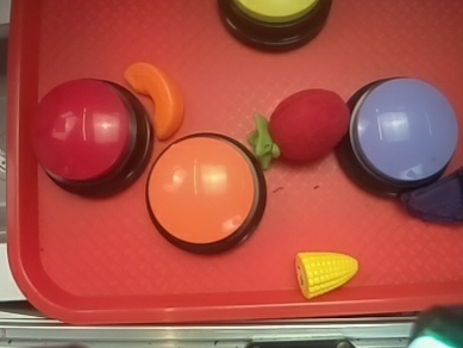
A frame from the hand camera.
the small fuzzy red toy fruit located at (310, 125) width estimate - 0.053 metres
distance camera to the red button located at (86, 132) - 0.261 metres
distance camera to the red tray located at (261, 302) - 0.282 metres
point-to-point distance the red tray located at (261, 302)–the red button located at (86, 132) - 0.167 metres
